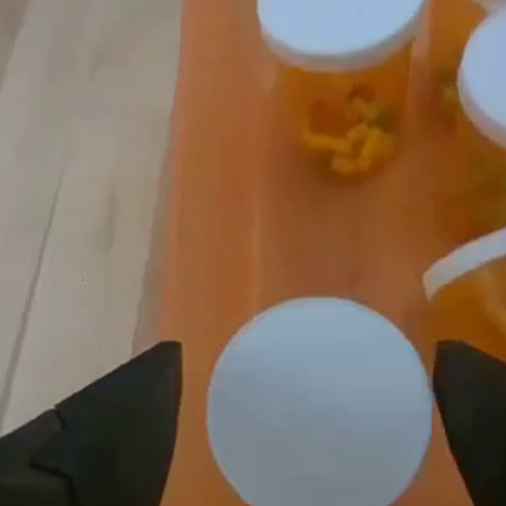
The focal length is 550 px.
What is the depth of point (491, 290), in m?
0.140
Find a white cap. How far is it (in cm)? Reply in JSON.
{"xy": [320, 393], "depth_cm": 9.4}
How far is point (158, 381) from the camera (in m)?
0.087
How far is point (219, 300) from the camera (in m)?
0.198
